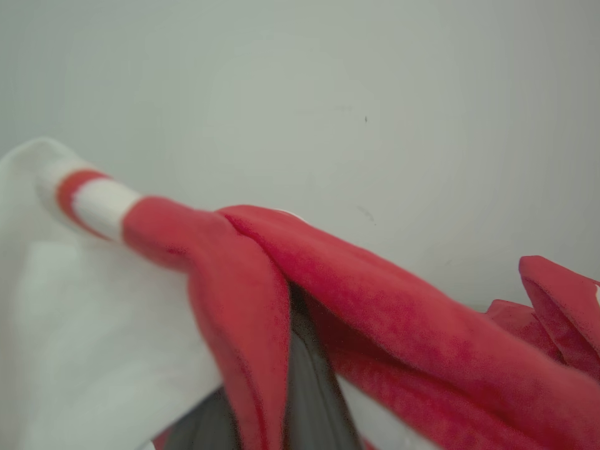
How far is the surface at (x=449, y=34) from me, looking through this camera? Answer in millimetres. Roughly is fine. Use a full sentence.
The surface at (x=449, y=34) has a depth from the camera of 465 millimetres.
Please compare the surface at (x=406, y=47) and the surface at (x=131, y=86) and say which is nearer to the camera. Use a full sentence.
Between the surface at (x=131, y=86) and the surface at (x=406, y=47), the nearer to the camera turns out to be the surface at (x=406, y=47).
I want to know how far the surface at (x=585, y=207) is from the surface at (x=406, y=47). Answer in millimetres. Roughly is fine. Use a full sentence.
The direct distance between the surface at (x=585, y=207) and the surface at (x=406, y=47) works out to 382 millimetres.
